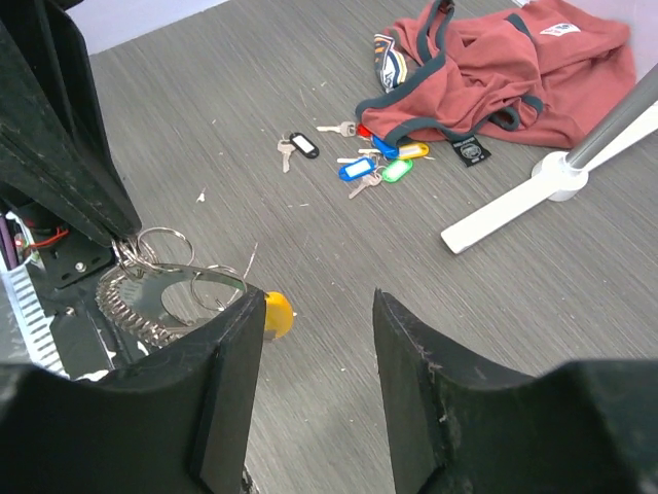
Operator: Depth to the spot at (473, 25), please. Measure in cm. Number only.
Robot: 60.7
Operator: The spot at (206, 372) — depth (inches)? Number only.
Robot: 3.1
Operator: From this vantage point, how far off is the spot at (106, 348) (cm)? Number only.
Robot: 42.1
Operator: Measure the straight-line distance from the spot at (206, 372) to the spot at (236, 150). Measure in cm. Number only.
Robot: 48.5
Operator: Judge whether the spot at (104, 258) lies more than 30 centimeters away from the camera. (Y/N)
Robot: Y
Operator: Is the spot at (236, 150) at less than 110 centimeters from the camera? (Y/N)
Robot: Y
